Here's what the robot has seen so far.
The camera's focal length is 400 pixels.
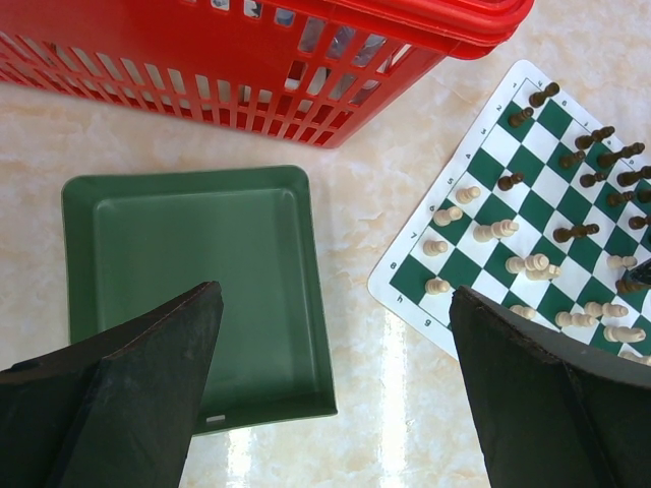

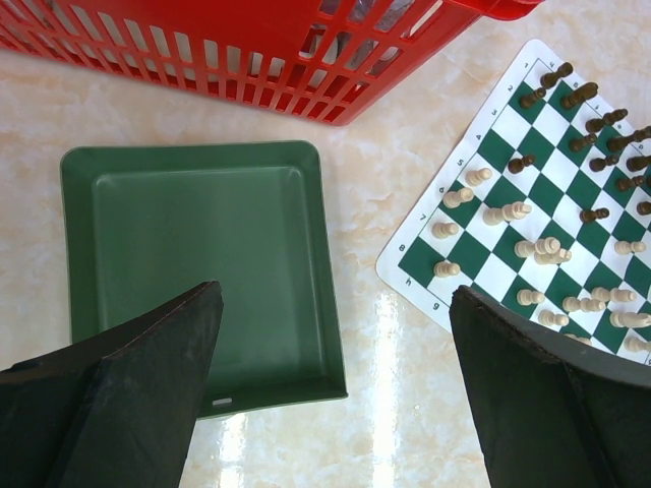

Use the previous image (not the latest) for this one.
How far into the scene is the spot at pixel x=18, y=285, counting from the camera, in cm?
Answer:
32.2
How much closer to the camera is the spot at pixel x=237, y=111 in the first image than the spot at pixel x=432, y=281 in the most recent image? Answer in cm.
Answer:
6.9
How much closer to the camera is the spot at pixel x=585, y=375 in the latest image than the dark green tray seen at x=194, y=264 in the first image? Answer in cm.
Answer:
28.3
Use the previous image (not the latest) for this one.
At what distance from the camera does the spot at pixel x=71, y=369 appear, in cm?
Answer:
7.1
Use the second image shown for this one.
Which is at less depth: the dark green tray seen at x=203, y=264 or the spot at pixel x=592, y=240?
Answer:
dark green tray seen at x=203, y=264
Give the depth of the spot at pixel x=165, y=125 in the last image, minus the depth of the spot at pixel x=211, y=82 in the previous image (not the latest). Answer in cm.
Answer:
7.0
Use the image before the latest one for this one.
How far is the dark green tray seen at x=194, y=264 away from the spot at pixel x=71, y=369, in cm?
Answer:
29.1
